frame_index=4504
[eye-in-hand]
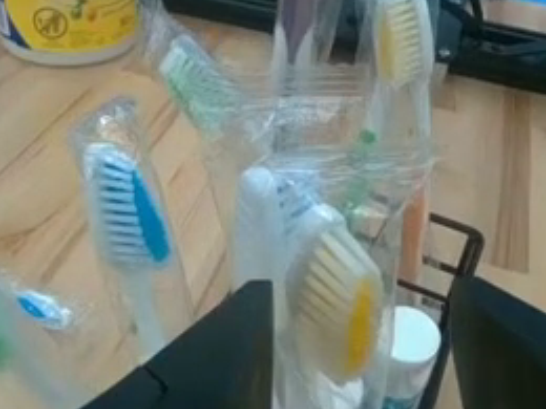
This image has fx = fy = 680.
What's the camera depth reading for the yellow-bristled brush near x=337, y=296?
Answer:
Around 109mm.
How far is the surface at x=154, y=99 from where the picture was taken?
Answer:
490mm from the camera.
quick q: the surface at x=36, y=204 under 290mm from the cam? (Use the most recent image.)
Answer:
no
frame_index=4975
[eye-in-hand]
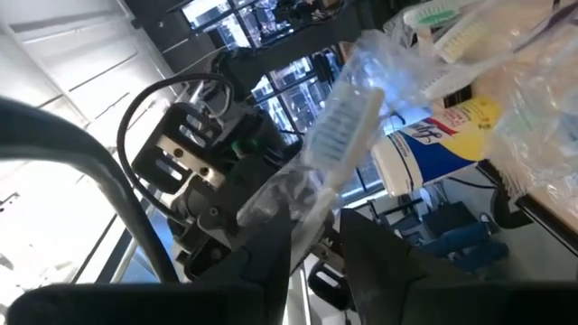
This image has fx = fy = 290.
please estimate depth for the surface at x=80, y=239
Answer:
2185mm or so.
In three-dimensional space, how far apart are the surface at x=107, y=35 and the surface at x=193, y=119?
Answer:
Roughly 4360mm in a straight line.
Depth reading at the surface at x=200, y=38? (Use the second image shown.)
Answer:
It's roughly 4207mm from the lens.
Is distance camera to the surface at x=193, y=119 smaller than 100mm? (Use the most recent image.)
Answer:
no
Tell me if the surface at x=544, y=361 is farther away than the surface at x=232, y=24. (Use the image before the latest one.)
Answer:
no
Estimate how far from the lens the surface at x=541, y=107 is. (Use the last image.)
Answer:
Looks like 177mm.
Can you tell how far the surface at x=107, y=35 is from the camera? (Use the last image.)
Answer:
Approximately 3604mm.
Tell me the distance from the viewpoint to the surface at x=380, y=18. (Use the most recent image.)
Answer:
The camera is 456mm from the surface at x=380, y=18.
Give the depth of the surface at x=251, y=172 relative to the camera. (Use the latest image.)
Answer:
It's 180mm away.
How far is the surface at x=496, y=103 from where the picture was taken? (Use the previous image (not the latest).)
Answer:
Estimated at 524mm.
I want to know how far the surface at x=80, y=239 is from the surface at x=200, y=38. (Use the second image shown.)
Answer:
It comes to 3139mm.
